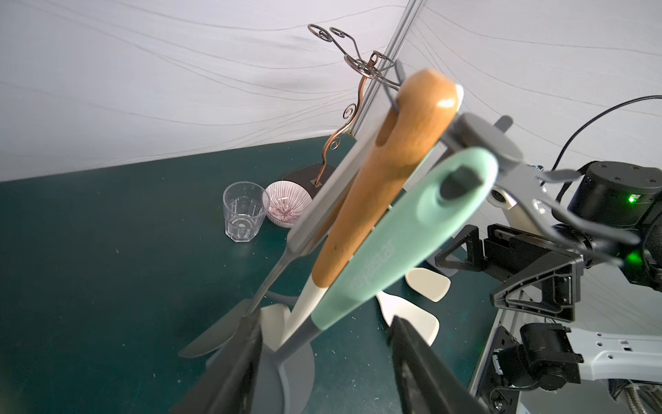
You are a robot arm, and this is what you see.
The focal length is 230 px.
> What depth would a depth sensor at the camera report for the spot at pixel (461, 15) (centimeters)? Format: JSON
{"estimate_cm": 62.5}
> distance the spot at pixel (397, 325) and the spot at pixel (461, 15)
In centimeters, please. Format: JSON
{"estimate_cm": 81.3}
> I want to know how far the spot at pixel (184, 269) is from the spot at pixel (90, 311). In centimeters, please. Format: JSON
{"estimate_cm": 11.6}
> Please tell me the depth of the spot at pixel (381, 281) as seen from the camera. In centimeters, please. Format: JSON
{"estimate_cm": 9.0}
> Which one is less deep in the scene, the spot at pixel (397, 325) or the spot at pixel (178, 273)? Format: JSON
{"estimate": "spot at pixel (397, 325)"}
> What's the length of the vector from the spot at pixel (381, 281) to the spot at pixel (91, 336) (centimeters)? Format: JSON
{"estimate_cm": 41.1}
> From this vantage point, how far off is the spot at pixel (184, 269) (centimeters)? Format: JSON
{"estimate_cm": 39.2}
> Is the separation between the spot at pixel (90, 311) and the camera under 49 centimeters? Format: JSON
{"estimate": true}
